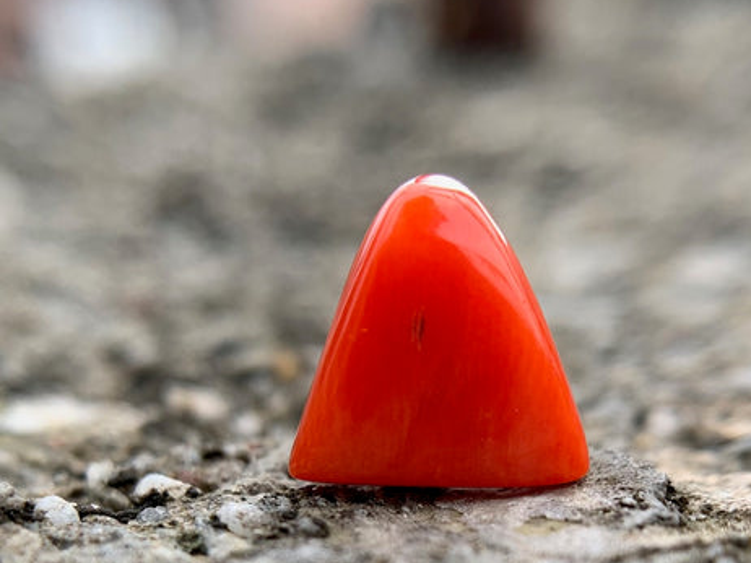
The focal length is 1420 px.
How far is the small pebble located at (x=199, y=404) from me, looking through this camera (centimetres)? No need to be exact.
7 centimetres
